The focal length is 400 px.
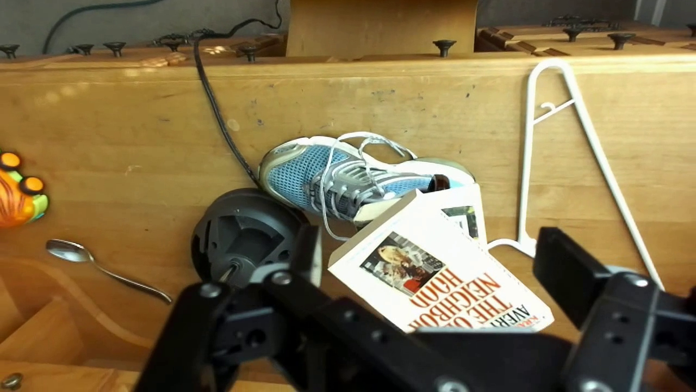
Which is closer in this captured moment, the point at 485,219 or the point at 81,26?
the point at 485,219

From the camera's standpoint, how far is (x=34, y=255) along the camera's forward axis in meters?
0.663

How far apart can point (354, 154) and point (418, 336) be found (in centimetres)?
39.4

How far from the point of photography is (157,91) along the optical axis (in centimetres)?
50.9

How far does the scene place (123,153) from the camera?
556 mm

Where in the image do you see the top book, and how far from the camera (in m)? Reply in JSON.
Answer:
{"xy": [446, 266], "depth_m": 0.333}

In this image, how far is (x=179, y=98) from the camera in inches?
20.05

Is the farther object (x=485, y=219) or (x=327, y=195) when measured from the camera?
(x=485, y=219)

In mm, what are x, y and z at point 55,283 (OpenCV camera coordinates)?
(-496, 145, 671)

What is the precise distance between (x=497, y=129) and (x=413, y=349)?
443 millimetres

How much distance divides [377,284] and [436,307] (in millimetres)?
57

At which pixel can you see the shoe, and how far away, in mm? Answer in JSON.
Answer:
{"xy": [337, 179], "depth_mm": 449}

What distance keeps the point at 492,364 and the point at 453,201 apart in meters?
0.252

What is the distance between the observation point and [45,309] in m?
0.660

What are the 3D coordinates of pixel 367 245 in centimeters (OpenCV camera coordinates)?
(1.4, 4.0, 33.5)

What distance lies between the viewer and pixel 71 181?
58.9 centimetres

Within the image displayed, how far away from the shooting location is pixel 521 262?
0.551 meters

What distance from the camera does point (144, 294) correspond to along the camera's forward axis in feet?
2.212
